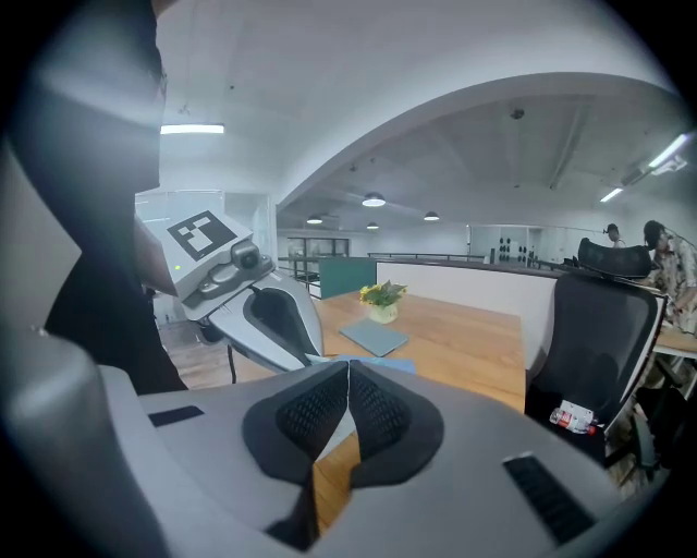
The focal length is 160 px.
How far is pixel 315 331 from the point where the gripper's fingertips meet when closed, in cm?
4.1

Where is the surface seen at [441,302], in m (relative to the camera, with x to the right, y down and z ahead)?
(0.529, 0.128, 0.875)

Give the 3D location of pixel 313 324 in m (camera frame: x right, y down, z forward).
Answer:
(-0.033, 0.040, 0.144)

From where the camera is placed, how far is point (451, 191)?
417.9cm

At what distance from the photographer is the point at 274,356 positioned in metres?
0.11

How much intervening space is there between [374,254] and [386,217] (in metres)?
1.43

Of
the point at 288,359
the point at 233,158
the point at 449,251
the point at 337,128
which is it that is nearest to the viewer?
the point at 288,359

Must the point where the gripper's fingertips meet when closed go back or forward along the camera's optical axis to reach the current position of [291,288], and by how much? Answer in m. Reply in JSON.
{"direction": "forward", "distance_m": 0.060}

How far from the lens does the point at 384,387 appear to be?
68 mm

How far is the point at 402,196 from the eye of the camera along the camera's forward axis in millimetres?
4675

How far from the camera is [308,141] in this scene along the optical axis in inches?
75.44

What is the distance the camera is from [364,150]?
147.7 centimetres

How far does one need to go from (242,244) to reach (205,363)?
2077mm

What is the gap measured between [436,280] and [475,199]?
5314 millimetres

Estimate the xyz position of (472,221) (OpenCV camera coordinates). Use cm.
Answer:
(392.1, -188.2, 441.4)

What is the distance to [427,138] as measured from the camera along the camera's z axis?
8.007ft

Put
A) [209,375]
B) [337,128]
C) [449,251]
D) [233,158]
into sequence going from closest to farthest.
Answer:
[209,375], [337,128], [233,158], [449,251]

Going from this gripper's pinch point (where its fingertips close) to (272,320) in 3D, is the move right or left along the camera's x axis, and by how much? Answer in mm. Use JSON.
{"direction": "left", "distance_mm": 78}

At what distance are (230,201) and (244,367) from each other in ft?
11.46

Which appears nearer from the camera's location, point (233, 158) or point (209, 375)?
point (209, 375)

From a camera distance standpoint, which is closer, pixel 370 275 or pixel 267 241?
pixel 370 275

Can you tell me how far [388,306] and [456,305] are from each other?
45.4 cm

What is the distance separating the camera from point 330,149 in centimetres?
160.3

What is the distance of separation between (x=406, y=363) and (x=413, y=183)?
195.44 inches

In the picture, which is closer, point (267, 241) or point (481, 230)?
point (267, 241)

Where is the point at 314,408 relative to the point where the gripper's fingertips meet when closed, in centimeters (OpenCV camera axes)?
(-1.0, 0.9, -4.0)

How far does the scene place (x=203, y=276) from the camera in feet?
0.40
